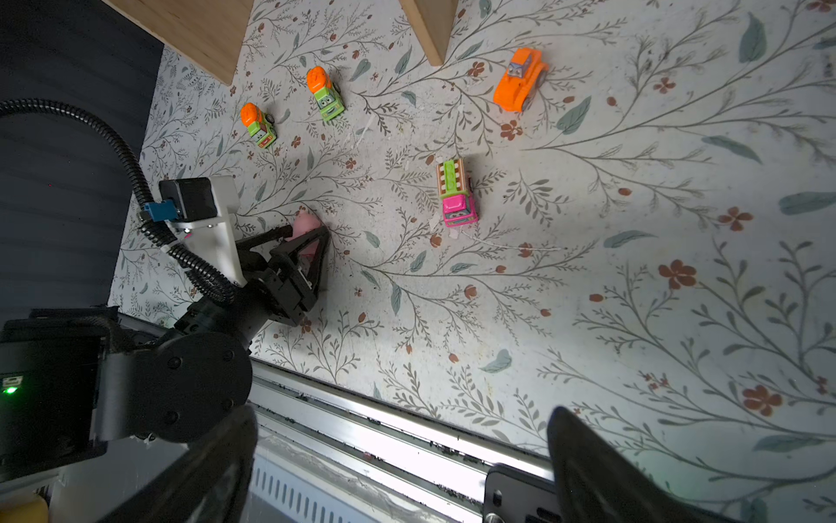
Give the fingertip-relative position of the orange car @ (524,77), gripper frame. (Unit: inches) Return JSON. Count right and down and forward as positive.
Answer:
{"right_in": 4.1, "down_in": -4.0, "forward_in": 8.6}
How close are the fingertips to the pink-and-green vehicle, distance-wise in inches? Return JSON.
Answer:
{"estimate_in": 7.7}
